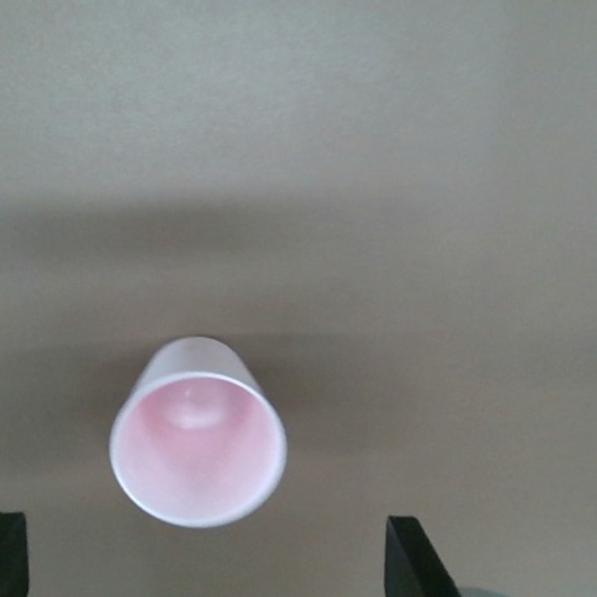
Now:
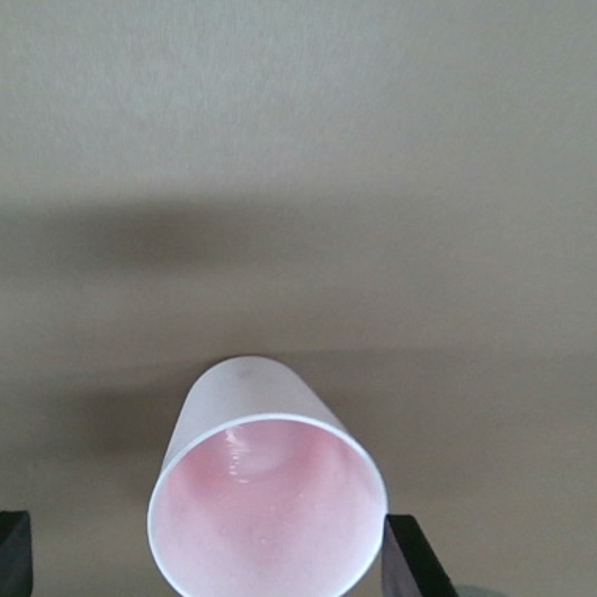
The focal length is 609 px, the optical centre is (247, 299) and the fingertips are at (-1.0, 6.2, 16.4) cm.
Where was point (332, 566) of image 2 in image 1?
[249, 489]
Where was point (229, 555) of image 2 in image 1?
[175, 482]
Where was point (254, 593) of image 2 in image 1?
[192, 507]
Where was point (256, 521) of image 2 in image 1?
[198, 460]
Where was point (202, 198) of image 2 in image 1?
[170, 201]
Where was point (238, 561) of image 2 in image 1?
[182, 487]
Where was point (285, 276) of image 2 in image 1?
[232, 272]
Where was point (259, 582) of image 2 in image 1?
[196, 500]
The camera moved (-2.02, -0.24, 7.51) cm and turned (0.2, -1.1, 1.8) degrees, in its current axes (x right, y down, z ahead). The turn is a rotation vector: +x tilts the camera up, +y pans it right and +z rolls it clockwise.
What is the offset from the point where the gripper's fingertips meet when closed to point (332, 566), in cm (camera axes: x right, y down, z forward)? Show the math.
Match in image 1: (249, 489)
Lens distortion: small
Corrected for the turn = (249, 489) rotated by (-0.2, 1.1, -1.8) degrees = (267, 491)
Parallax in y = 491 - 566 = -75 px
Pixels from centre = 491 - 299 = 192 px
Depth = (focal length * move down - pixels from centre * move ahead) / parallax = (609 * (-0.24) - 192 * 7.51) / (-75) = (-146.16 - 1441.92) / (-75) = -1588.08 / (-75) = 21.2 cm
Right of the camera = (x - centre x) * depth / focal length = (332 - 247) * 21.2 / 609 = 3.0 cm
Down from the camera = (y - centre y) * depth / focal length = (566 - 299) * 21.2 / 609 = 9.3 cm
From the fingertips = (right, down, depth) - fingertips = (3.0, 9.3, 21.2) - (-1.0, 6.2, 16.4) = (4.0, 3.1, 4.8) cm
Between the fingers? no
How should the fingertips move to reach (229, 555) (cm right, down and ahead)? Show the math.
Match in image 1: (175, 482)
Lens distortion: small
Corrected for the turn = (175, 482) rotated by (-0.2, 1.1, -1.8) degrees = (193, 486)
Parallax in y = 486 - 555 = -69 px
Pixels from centre = 486 - 299 = 187 px
Depth = (focal length * move down - pixels from centre * move ahead) / parallax = (609 * (-0.24) - 187 * 7.51) / (-69) = (-146.16 - 1404.37) / (-69) = -1550.53 / (-69) = 22.5 cm
Right of the camera = (x - centre x) * depth / focal length = (229 - 247) * 22.5 / 609 = -0.7 cm
Down from the camera = (y - centre y) * depth / focal length = (555 - 299) * 22.5 / 609 = 9.5 cm
From the fingertips = (right, down, depth) - fingertips = (-0.7, 9.5, 22.5) - (-1.0, 6.2, 16.4) = (0.3, 3.3, 6.1) cm
Between the fingers? no
